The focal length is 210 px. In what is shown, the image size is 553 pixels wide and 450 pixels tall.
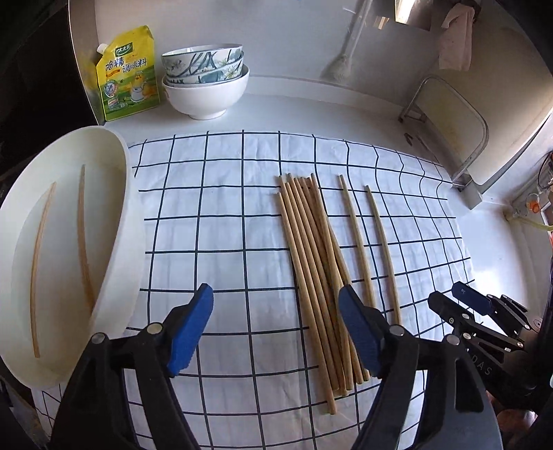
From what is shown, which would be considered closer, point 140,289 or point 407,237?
point 140,289

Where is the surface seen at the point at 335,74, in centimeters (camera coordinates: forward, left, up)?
(31.8, -11.6, 30.6)

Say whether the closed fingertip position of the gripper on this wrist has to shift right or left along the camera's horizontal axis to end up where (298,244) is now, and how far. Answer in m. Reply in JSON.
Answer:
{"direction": "right", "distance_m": 0.023}

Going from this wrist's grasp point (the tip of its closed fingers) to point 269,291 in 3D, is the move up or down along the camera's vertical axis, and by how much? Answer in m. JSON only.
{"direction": "down", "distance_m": 0.020}

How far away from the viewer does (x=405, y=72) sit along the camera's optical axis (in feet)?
0.972

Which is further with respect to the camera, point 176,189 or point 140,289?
point 176,189

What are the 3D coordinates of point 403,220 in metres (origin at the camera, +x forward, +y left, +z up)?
(0.254, -0.176, 0.016)

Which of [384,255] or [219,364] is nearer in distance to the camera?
[219,364]

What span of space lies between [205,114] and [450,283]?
437 mm

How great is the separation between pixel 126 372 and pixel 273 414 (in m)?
0.141

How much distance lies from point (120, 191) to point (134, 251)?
99mm

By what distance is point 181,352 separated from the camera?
2.74 inches

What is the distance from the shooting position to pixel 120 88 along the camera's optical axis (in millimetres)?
241

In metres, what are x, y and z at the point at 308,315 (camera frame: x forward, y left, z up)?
(0.180, -0.029, -0.075)

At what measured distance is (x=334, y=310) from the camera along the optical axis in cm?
18.4

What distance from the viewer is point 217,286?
0.183 metres

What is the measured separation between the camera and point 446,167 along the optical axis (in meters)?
0.311

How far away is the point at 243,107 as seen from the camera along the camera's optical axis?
32.4 cm

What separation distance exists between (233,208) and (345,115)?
0.314m

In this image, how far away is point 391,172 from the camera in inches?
10.92

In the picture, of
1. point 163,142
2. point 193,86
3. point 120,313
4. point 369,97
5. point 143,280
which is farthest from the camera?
point 369,97

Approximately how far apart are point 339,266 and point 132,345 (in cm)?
19.0

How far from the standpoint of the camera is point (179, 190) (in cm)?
22.3

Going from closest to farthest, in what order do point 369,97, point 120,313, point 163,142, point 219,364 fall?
point 120,313 < point 219,364 < point 163,142 < point 369,97

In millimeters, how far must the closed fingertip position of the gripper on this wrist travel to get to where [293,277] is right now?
70

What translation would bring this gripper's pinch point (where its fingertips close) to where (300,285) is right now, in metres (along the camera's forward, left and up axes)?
(0.062, -0.023, -0.014)

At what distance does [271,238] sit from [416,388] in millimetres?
246
